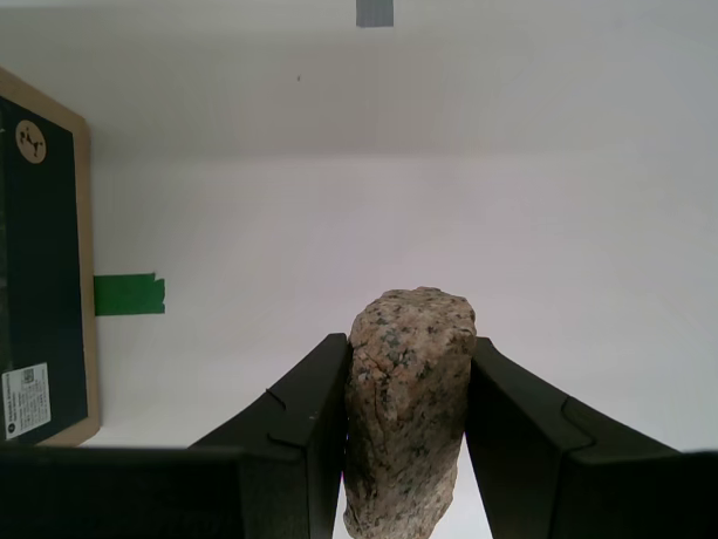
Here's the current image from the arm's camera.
deeper object, the spot at (503, 391) vs the spot at (292, 339): spot at (292, 339)
point-to-point distance the spot at (292, 339)–the spot at (576, 88) (inches): 9.9
the spot at (506, 503) → the spot at (277, 213) length (inches): 9.7
range delta the spot at (190, 209) minus the spot at (506, 503) (inches): 8.6
the spot at (277, 213) depth value (inches): 11.6
the spot at (576, 88) distance to camera (inches): 11.9
